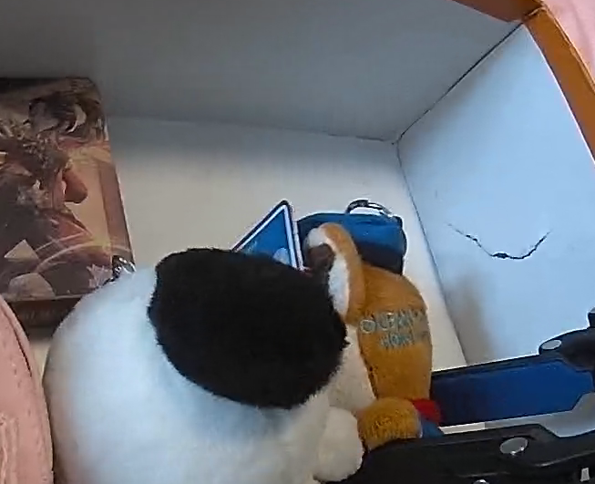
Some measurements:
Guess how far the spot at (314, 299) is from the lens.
14.2 cm.

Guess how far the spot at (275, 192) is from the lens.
28.6 cm.

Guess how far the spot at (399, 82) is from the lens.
29.3 cm.

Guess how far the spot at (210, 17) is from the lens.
22.7 cm.

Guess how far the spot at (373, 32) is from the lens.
25.7 cm.

